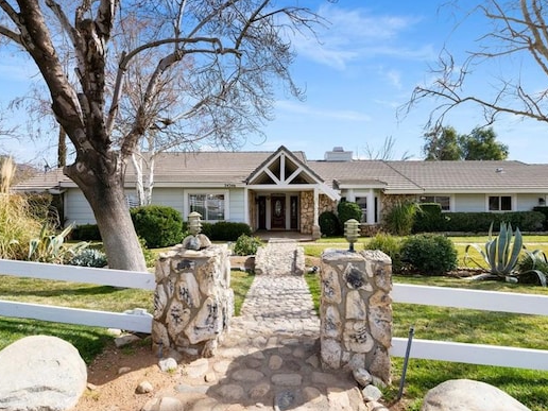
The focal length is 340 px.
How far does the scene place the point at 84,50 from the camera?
6.69 metres

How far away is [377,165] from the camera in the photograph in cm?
2481

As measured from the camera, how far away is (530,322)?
545 centimetres

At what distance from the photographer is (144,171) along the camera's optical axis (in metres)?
20.5

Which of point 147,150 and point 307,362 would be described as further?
point 147,150

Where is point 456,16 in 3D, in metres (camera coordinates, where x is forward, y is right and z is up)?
(8.28, 4.43, 4.60)

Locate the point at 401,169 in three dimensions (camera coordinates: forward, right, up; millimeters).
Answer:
(25013, 9405, 2647)

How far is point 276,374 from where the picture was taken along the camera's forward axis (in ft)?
11.6

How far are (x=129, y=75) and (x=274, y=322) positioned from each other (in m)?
13.6

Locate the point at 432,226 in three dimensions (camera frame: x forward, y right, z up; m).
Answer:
(19.65, 9.19, -1.23)

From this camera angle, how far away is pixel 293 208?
874 inches

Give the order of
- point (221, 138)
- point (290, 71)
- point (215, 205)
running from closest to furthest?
1. point (290, 71)
2. point (221, 138)
3. point (215, 205)

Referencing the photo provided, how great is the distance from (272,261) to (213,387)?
662 cm

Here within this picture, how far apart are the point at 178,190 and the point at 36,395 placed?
16.3 metres

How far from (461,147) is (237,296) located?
134ft

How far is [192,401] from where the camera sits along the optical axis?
10.2 feet

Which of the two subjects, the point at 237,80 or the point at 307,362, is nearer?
the point at 307,362

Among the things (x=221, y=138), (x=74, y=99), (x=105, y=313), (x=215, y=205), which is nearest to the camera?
(x=105, y=313)

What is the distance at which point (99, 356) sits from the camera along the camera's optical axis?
4.01 m

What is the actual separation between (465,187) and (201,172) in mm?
16078

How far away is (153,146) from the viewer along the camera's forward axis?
17403 millimetres

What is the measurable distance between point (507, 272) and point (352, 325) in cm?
715
